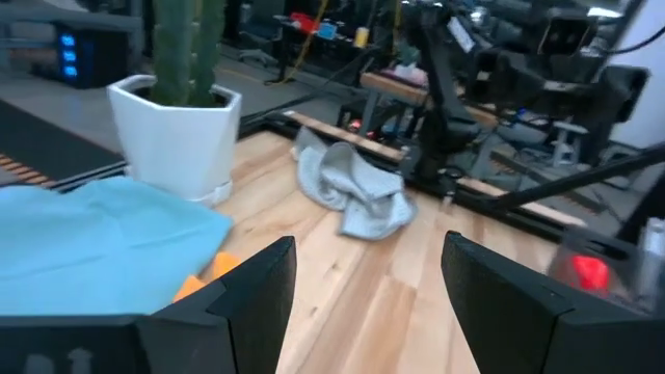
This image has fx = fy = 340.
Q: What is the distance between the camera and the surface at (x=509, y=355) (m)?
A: 0.071 m
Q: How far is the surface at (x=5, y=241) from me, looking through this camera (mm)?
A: 311 mm
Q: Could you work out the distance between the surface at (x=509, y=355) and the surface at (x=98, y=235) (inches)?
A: 15.6 in
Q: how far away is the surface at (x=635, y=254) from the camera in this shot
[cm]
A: 48.9 cm
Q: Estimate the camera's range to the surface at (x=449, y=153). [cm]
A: 62.9 cm
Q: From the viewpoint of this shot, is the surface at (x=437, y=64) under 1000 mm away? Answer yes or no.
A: yes
